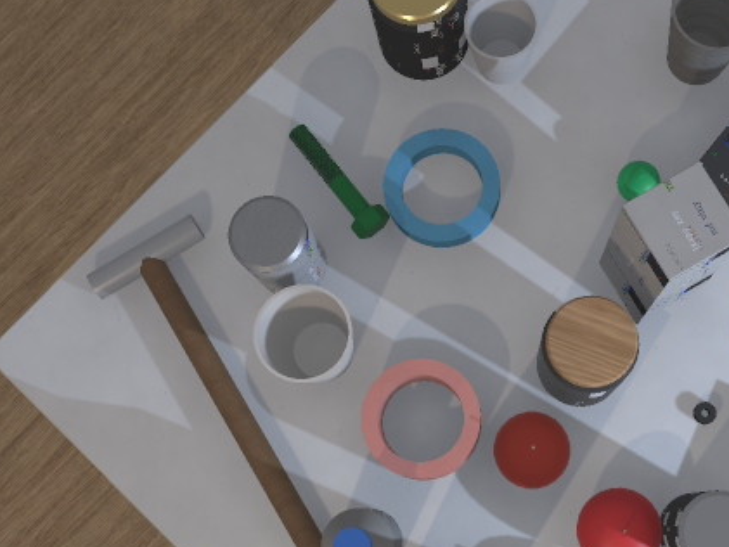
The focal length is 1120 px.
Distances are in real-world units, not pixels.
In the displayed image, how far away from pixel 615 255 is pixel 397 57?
0.28 metres

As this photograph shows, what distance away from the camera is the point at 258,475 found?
1.00 meters

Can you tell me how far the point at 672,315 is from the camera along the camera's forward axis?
1.01m

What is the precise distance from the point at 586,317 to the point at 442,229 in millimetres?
201

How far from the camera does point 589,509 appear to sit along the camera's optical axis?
0.94m

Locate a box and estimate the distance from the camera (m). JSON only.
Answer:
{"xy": [669, 243], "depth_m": 0.824}

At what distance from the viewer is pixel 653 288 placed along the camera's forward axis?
87.8cm

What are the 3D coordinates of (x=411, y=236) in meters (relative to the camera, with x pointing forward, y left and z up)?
(1.044, -0.044, 0.034)

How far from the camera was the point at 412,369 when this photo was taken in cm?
98.2

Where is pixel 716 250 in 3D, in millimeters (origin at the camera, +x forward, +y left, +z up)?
(819, -261, 18)

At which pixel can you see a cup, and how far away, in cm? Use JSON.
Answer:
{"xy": [501, 33], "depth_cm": 107.3}

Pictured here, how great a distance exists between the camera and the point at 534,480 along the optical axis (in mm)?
946

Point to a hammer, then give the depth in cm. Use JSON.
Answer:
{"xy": [210, 369], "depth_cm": 102.7}

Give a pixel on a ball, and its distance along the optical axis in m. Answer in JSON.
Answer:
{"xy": [636, 179], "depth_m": 1.003}

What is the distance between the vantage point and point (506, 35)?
1.07 m

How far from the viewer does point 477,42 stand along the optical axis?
3.472 feet
